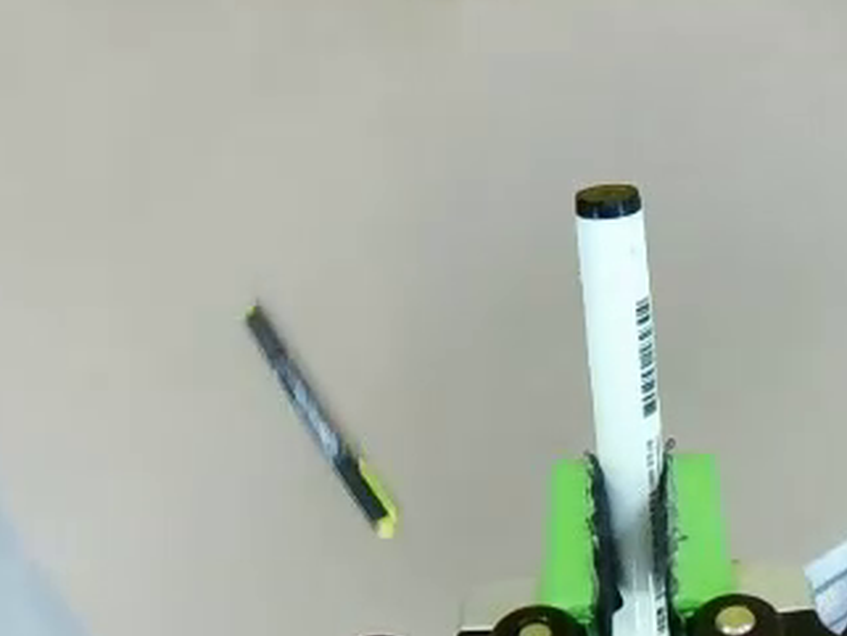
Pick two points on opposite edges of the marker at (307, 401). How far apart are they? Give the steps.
Physical size ≈ 13.5 cm
Endpoints: (248, 312), (394, 531)
Size in pixels = √((394 - 248)² + (531 - 312)²) = 263 px
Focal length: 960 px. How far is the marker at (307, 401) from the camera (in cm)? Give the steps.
Distance from the camera = focal length · physical size / size in pixels = 960 · 13.5 / 263 = 49.3 cm
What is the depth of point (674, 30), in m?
0.442
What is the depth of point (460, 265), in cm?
45.9
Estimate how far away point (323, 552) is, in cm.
47.9
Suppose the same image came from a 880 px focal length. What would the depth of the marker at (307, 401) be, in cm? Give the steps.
Distance from the camera = focal length · physical size / size in pixels = 880 · 13.5 / 263 = 45.2 cm
